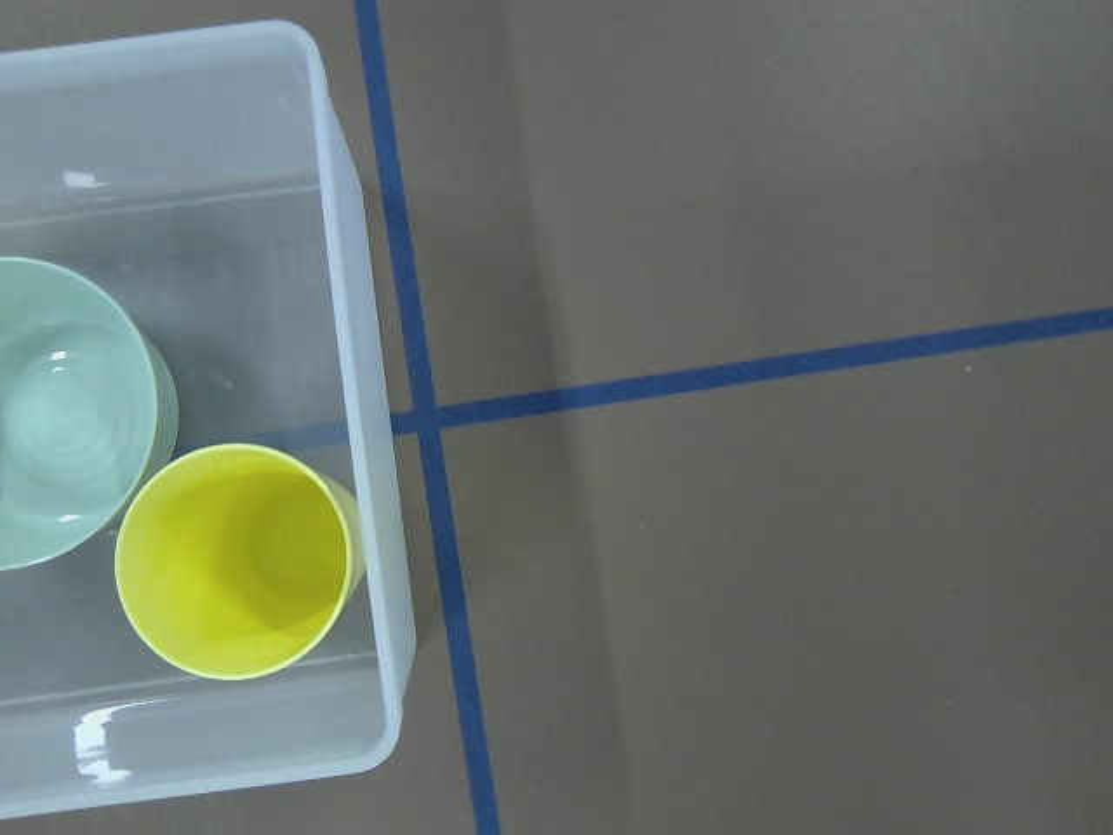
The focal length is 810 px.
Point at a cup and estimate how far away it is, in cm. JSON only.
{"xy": [87, 390], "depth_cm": 35.1}
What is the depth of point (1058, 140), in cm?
37.0
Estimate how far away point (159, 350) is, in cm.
35.3
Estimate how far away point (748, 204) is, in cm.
36.4
